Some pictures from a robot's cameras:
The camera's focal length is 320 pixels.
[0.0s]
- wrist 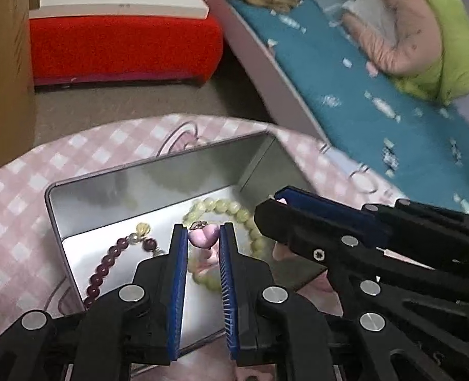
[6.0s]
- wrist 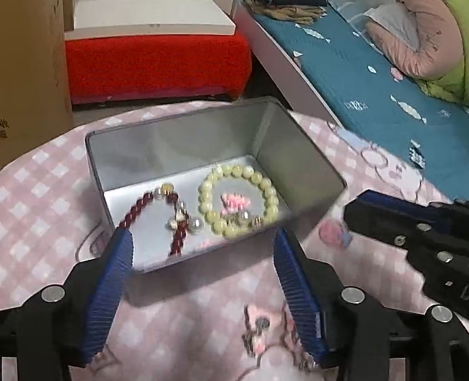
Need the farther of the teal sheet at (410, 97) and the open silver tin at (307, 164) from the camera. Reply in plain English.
From the camera's viewpoint, the farther of the teal sheet at (410, 97) and the open silver tin at (307, 164) is the teal sheet.
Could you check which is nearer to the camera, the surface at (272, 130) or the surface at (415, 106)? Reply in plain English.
Of the surface at (272, 130) and the surface at (415, 106), the lower depth value goes to the surface at (272, 130).
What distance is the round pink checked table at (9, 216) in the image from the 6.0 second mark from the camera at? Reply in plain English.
Relative to the camera, the round pink checked table at (9, 216) in the image from the 6.0 second mark sits at a depth of 0.195 m.
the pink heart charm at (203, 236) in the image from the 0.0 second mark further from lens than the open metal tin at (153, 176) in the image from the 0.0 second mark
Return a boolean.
false
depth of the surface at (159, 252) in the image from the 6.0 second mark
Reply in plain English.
The surface at (159, 252) in the image from the 6.0 second mark has a depth from the camera of 0.213 m.
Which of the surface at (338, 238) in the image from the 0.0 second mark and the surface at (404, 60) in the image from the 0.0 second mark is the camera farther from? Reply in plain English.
Of the surface at (338, 238) in the image from the 0.0 second mark and the surface at (404, 60) in the image from the 0.0 second mark, the camera is farther from the surface at (404, 60) in the image from the 0.0 second mark.
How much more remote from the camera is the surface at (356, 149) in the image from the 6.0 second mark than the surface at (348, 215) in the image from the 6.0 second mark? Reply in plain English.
The distance from the camera to the surface at (356, 149) in the image from the 6.0 second mark minus the distance to the surface at (348, 215) in the image from the 6.0 second mark comes out to 0.165 m.
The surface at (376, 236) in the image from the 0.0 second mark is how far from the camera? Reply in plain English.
The surface at (376, 236) in the image from the 0.0 second mark sits 0.133 m from the camera.
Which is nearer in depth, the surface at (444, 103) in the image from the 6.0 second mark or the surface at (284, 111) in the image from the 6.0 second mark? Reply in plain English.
Of the two, the surface at (444, 103) in the image from the 6.0 second mark and the surface at (284, 111) in the image from the 6.0 second mark, the one nearest the camera is the surface at (284, 111) in the image from the 6.0 second mark.
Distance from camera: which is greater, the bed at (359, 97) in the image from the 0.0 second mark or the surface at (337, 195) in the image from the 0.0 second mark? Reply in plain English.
For the bed at (359, 97) in the image from the 0.0 second mark versus the surface at (337, 195) in the image from the 0.0 second mark, the deeper object is the bed at (359, 97) in the image from the 0.0 second mark.
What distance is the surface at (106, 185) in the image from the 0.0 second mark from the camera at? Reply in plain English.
The photo places the surface at (106, 185) in the image from the 0.0 second mark at a depth of 0.156 m.
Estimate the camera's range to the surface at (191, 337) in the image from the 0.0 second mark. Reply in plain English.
The surface at (191, 337) in the image from the 0.0 second mark has a depth from the camera of 0.181 m.
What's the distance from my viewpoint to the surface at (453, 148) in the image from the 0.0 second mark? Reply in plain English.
The surface at (453, 148) in the image from the 0.0 second mark lies at roughly 1.138 m from the camera.
